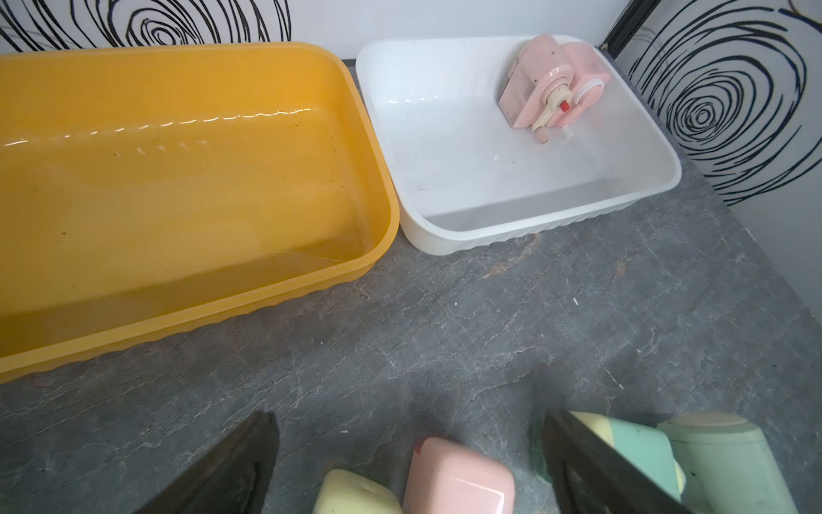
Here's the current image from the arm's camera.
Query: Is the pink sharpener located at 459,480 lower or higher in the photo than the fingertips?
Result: The pink sharpener located at 459,480 is lower in the photo.
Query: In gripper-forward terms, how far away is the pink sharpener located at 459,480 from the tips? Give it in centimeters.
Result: 3.7 cm or so.
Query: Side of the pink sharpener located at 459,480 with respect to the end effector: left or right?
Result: Right, judging by the image.
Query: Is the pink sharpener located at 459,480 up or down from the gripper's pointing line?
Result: Shift down.
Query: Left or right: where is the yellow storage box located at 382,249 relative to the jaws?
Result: I'd say left.
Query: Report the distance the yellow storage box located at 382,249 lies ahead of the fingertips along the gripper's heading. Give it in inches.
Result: 5.7 in in the pointing direction.
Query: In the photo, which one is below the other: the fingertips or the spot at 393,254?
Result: In the photo, the fingertips are below the spot at 393,254.
